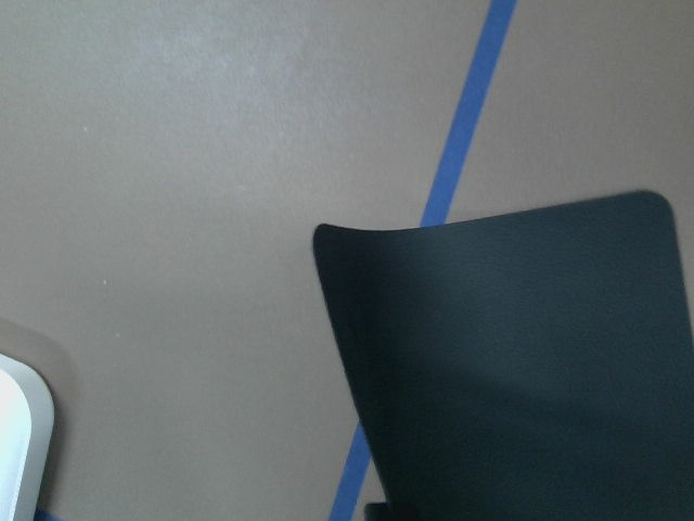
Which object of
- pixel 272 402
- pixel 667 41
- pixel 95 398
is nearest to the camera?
pixel 667 41

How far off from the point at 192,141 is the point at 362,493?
181 mm

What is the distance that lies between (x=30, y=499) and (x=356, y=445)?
16.7 cm

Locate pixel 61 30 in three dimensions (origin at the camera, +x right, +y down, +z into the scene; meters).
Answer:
(-0.143, -0.114, 0.249)

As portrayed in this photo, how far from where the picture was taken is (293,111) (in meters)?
0.23

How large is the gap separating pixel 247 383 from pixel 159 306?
0.189 ft

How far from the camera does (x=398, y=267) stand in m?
0.22

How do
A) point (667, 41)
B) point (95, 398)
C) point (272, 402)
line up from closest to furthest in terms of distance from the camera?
1. point (667, 41)
2. point (272, 402)
3. point (95, 398)

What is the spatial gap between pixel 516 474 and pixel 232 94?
0.681ft

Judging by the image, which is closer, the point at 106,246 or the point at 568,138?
the point at 568,138

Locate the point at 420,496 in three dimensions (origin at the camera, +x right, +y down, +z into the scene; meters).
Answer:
(0.031, 0.101, 0.212)

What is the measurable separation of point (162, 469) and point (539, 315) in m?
0.20

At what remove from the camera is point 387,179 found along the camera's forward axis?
21.8cm

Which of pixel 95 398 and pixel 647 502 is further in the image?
pixel 95 398

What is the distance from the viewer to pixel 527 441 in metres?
0.21

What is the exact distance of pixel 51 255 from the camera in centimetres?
25.6

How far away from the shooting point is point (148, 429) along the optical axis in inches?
9.84

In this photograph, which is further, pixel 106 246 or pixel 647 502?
pixel 106 246

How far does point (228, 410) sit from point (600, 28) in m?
0.23

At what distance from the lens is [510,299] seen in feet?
0.68

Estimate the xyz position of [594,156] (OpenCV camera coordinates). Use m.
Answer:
(0.099, -0.041, 0.200)

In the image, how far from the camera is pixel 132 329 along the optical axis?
9.78 inches

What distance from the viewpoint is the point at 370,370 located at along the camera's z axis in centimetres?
21.9
